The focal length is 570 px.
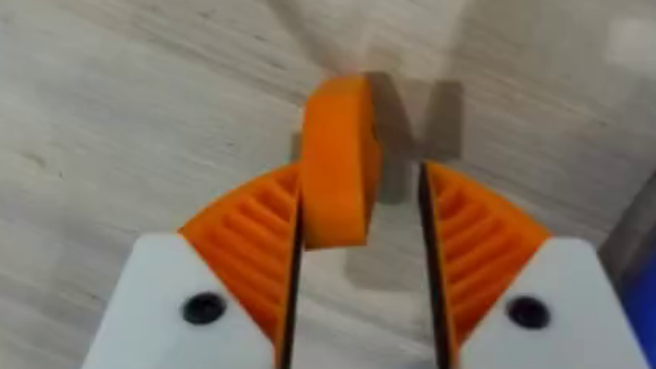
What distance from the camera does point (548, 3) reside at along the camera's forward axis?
0.745 feet

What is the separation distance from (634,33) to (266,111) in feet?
0.52

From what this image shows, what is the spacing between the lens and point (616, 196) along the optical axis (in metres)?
0.25

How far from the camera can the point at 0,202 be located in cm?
29.6

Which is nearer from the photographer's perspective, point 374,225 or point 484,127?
point 484,127

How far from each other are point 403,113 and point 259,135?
0.07 m

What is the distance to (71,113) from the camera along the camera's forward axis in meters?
0.28

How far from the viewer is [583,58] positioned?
23.2 cm

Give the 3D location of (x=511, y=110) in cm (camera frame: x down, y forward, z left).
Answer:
(-3.2, 24.3, -7.9)

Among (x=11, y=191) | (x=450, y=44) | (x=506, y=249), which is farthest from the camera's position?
(x=11, y=191)

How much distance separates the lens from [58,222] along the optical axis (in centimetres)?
29.4

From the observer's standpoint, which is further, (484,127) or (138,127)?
(138,127)

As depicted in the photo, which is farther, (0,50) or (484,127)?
(0,50)

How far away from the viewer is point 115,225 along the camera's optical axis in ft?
0.95

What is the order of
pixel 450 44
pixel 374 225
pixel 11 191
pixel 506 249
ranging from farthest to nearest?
pixel 11 191, pixel 374 225, pixel 450 44, pixel 506 249

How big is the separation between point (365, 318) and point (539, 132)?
122 millimetres

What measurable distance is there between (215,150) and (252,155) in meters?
0.02

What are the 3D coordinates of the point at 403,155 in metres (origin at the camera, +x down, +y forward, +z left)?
(-0.013, 0.256, -0.034)

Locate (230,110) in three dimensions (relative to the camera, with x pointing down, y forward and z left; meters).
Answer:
(-0.034, 0.262, 0.044)

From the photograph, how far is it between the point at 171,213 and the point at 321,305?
0.09m

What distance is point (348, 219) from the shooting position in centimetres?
17.7

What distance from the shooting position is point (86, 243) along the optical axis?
11.63 inches
